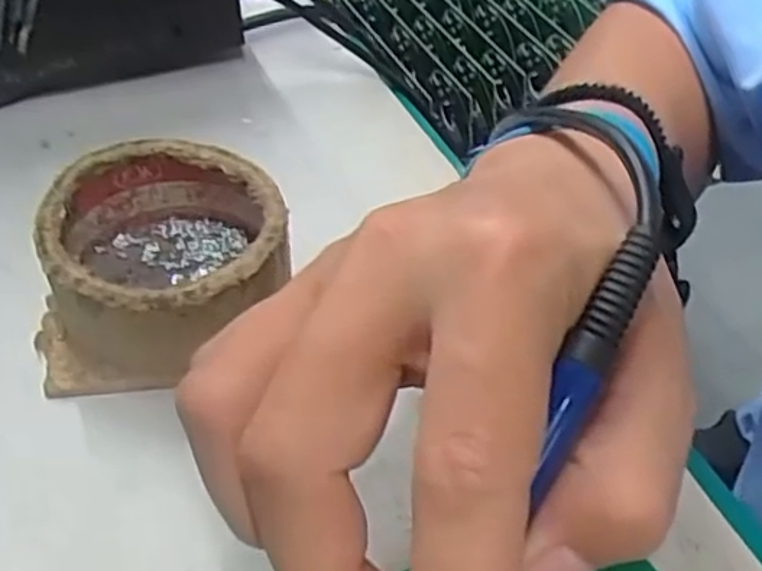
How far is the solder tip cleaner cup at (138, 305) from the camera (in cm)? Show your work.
Edges: (162, 138), (162, 389)
Actual size ≈ 9.1 cm
Size in the image = 389 - 138 = 251 px
Focal length ≈ 830 px
Distance from the camera = focal length × actual size / size in the image = 830 × 9.1 / 251 = 30.1 cm
